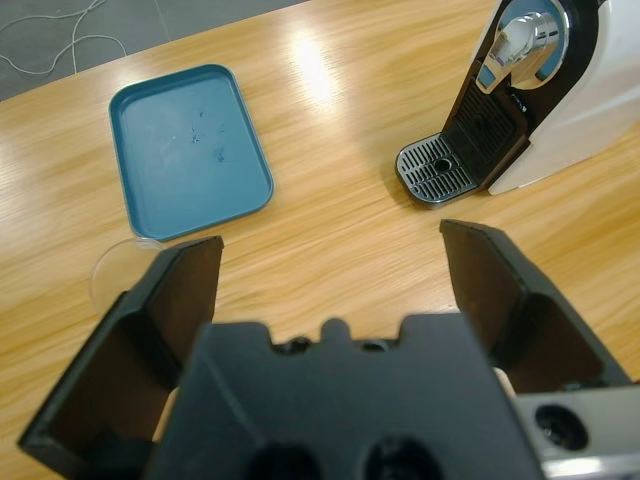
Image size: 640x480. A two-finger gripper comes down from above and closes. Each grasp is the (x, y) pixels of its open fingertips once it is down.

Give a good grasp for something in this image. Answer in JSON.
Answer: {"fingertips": [[240, 131], [261, 125]]}

